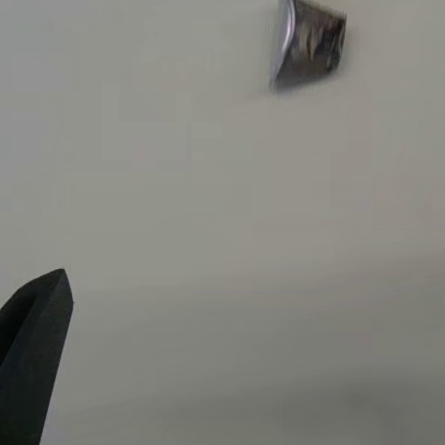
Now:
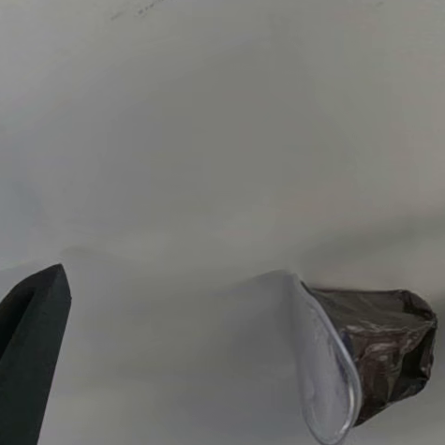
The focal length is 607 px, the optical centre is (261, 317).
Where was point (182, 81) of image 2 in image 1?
out of view
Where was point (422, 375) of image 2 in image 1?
[338, 54]
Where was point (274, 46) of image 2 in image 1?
out of view
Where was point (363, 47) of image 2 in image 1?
out of view
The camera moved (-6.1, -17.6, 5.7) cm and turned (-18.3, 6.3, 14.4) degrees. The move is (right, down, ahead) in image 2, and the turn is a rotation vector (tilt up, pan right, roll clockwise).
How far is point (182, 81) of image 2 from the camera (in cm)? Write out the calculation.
Match in image 1: out of view, so can't triangulate
Depth ~ 10.8 cm
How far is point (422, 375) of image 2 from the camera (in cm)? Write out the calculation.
Match in image 1: (338, 54)
Lens distortion: small
With the camera's turn undone = (338, 54) rotated by (18.3, -6.3, -14.4) degrees = (170, -227)
Parallax in y = -227 - 375 = -602 px
Pixels from centre = -227 - 317 = -544 px
Depth = (focal length * move down - pixels from centre * move ahead) / parallax = (607 * (-17.6) - (-544) * 5.7) / (-602) = (-10683.2 - (-3100.8)) / (-602) = -7582.4 / (-602) = 12.6 cm
